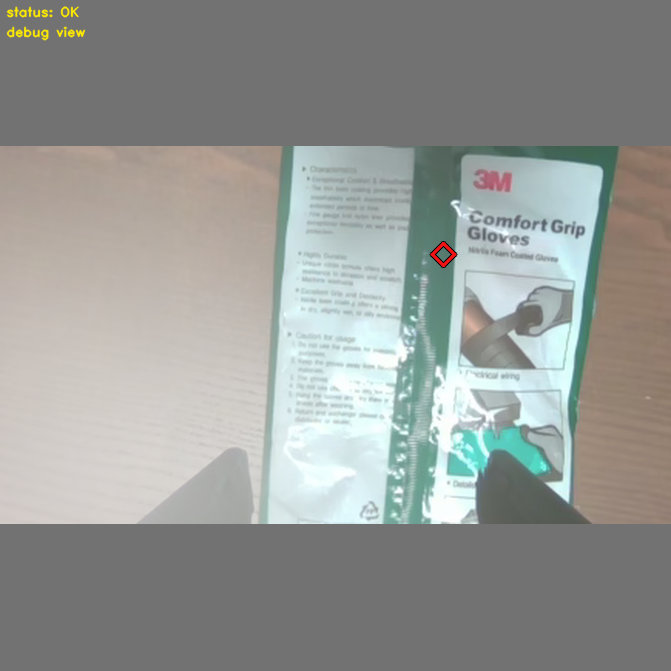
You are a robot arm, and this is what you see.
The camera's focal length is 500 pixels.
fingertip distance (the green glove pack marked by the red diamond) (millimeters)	122
